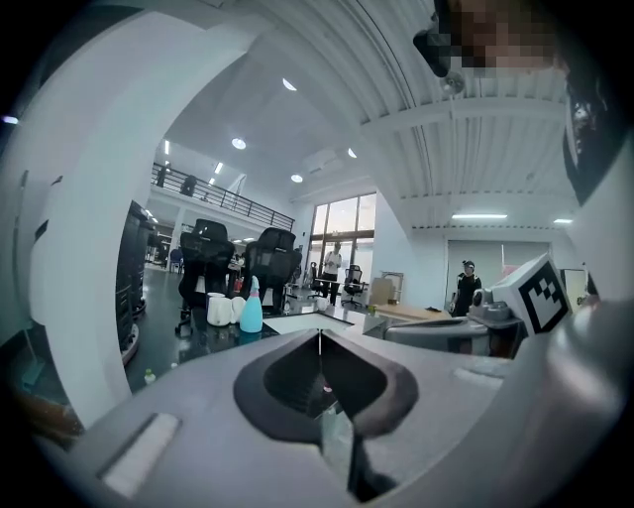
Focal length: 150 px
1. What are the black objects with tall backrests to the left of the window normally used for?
Sitting on
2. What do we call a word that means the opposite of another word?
A word that means the opposite of another is called an antonym.
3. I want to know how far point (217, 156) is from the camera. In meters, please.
4.66
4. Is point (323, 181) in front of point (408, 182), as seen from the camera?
No.
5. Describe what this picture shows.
A fisheye view over a grey gripper shows a bright, high-ceilinged workspace with black office chairs, a blue spray bottle, a white box with a black-and-white marker, and people in the background.
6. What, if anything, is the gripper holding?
The gripper doesn't appear to be holding anything.
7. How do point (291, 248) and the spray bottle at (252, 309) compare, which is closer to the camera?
spray bottle at (252, 309)
